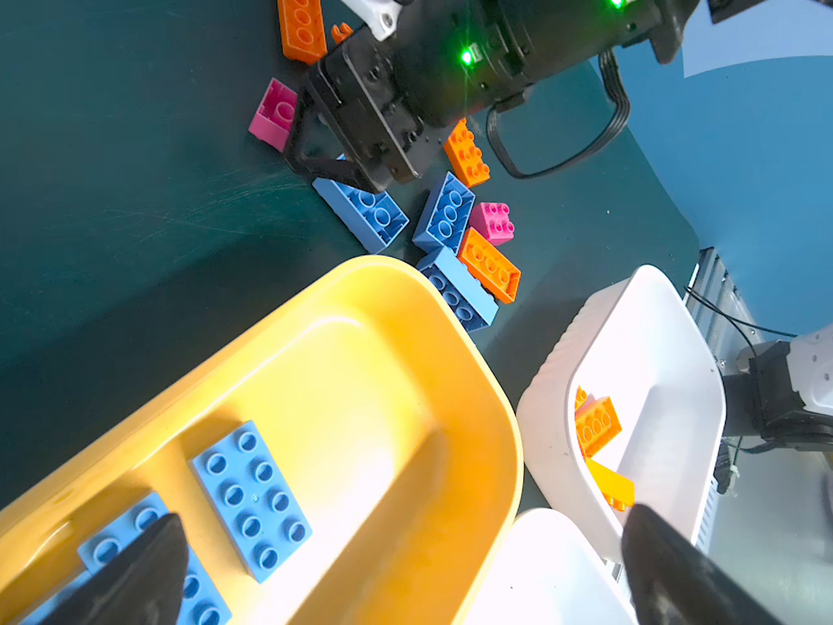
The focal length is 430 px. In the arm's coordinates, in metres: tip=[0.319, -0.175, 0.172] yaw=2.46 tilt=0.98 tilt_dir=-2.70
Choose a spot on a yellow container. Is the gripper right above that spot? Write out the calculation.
Yellow container: pixel (358, 375)
Spot straight below the gripper: (236, 497)
Offset right in the picture ≈ 0.073 m
Offset up in the picture ≈ 0.062 m
Picture right, in the arm's axes = (cos(yaw), sin(yaw)) = (cos(2.46), sin(2.46)) = (-0.777, 0.630)
Picture up, in the arm's axes = (-sin(yaw), cos(yaw)) = (-0.630, -0.777)
Move = offset right · picture right + offset up · picture up = 0.073 · (-0.777, 0.630) + 0.062 · (-0.630, -0.777) = (-0.096, -0.002) m
Goal = tip + move = (0.319, -0.175) + (-0.096, -0.002) = (0.223, -0.177) m
Length of the move = √((-0.096)² + (-0.002)²) = 0.096 m
Lined up (within 0.02 m)? 0.096 ≥ 0.02, so no
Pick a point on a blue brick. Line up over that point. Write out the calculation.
Blue brick: pixel (243, 482)
Spot straight below the gripper: (236, 497)
Offset right in the picture ≈ 0.003 m
Offset up in the picture ≈ 0.006 m
Picture right, in the arm's axes = (cos(yaw), sin(yaw)) = (cos(2.46), sin(2.46)) = (-0.777, 0.630)
Picture up, in the arm's axes = (-sin(yaw), cos(yaw)) = (-0.630, -0.777)
Move = offset right · picture right + offset up · picture up = 0.003 · (-0.777, 0.630) + 0.006 · (-0.630, -0.777) = (-0.006, -0.003) m
Goal = tip + move = (0.319, -0.175) + (-0.006, -0.003) = (0.313, -0.178) m
Length of the move = √((-0.006)² + (-0.003)²) = 0.007 m
Lined up before moving (within 0.02 m)? 0.007 < 0.02, so yes
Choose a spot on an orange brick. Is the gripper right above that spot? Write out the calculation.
Orange brick: pixel (303, 36)
Spot straight below the gripper: (236, 497)
Offset right in the picture ≈ 0.013 m
Offset up in the picture ≈ 0.290 m
Picture right, in the arm's axes = (cos(yaw), sin(yaw)) = (cos(2.46), sin(2.46)) = (-0.777, 0.630)
Picture up, in the arm's axes = (-sin(yaw), cos(yaw)) = (-0.630, -0.777)
Move = offset right · picture right + offset up · picture up = 0.013 · (-0.777, 0.630) + 0.290 · (-0.630, -0.777) = (-0.193, -0.217) m
Goal = tip + move = (0.319, -0.175) + (-0.193, -0.217) = (0.126, -0.392) m
Length of the move = √((-0.193)² + (-0.217)²) = 0.290 m
Lined up (within 0.02 m)? 0.290 ≥ 0.02, so no
